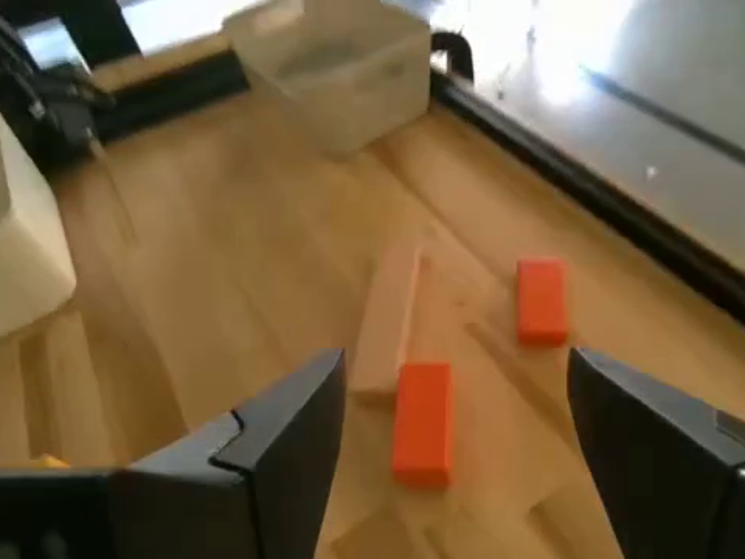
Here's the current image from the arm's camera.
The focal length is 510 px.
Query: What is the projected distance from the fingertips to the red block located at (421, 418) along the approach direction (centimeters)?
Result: 12.9 cm along the approach axis.
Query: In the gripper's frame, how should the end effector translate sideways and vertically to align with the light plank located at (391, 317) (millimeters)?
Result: It's 26 mm left and 83 mm down in the gripper's frame.
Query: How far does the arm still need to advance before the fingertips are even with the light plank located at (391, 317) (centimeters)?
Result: Roughly 20.5 cm ahead of the tips.
